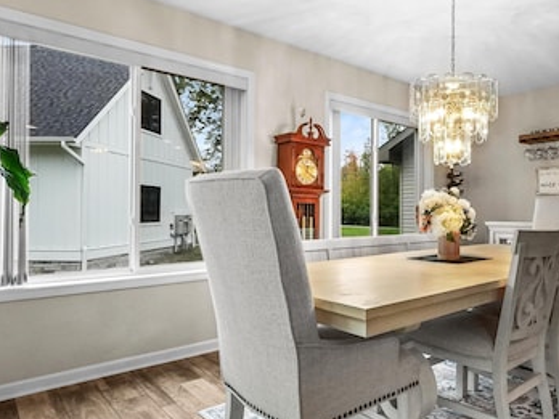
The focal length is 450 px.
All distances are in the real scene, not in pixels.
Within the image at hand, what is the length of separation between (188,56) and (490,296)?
2666 mm

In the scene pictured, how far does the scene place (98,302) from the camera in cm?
308

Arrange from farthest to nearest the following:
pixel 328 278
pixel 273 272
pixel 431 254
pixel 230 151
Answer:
1. pixel 230 151
2. pixel 431 254
3. pixel 328 278
4. pixel 273 272

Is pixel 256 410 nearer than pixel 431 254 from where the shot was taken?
Yes

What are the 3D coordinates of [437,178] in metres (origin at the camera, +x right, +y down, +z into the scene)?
(1.87, -0.36, 5.07)

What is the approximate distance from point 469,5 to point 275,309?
2553 mm

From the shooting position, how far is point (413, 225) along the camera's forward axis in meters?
4.97

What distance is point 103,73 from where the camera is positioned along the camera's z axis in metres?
3.28

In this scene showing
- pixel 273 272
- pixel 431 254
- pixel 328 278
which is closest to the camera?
pixel 273 272

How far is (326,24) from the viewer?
11.2ft

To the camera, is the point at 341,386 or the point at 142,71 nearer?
the point at 341,386

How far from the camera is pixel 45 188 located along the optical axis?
10.3 feet

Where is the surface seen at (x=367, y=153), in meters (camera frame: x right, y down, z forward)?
(0.93, -0.58, 4.61)

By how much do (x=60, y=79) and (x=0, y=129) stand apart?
3.30 feet

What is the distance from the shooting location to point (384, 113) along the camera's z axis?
4594 mm

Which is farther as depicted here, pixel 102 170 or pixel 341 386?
pixel 102 170

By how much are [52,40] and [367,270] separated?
2293mm

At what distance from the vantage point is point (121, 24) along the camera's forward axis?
10.5 feet

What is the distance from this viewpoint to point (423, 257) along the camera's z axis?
2768 millimetres

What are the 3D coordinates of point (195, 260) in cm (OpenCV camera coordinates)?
(-61, 40, 369)

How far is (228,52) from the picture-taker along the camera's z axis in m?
3.59

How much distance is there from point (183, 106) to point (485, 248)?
8.37 ft

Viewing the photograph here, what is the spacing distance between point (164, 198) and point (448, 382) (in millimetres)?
2368
